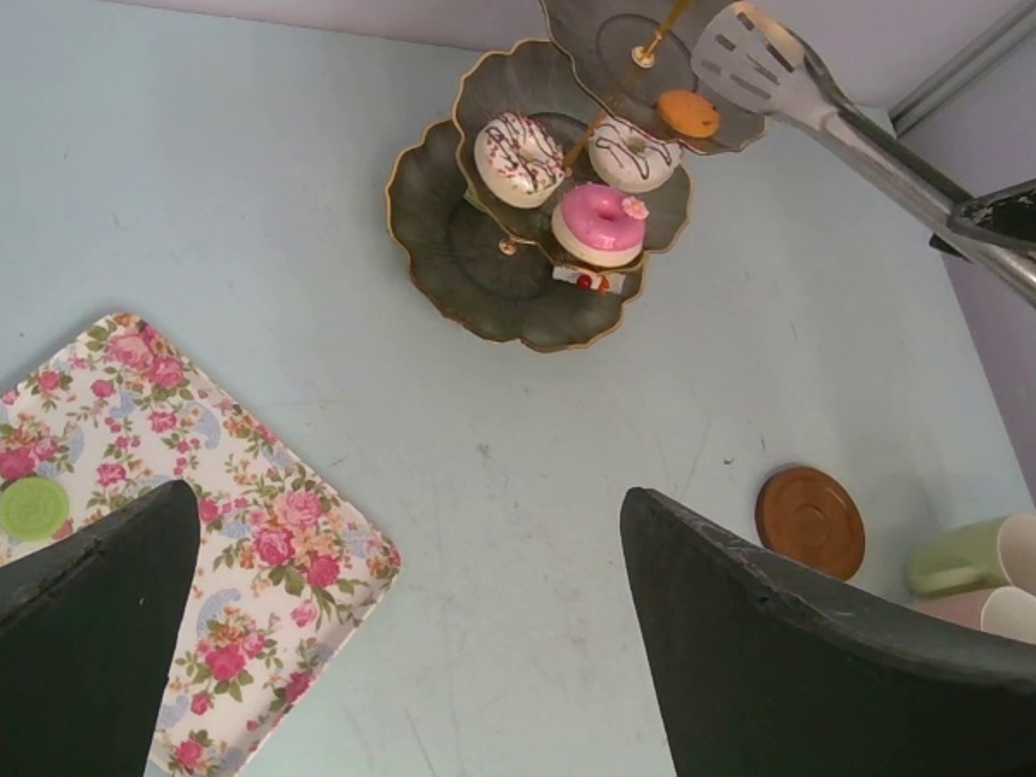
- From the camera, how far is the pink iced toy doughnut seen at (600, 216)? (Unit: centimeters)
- 53.5 cm
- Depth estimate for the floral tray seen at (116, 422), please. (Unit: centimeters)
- 54.5 cm
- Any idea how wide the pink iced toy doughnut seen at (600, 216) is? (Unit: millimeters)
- 67 mm
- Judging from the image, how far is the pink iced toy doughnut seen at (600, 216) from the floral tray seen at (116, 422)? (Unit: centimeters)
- 38.3 cm
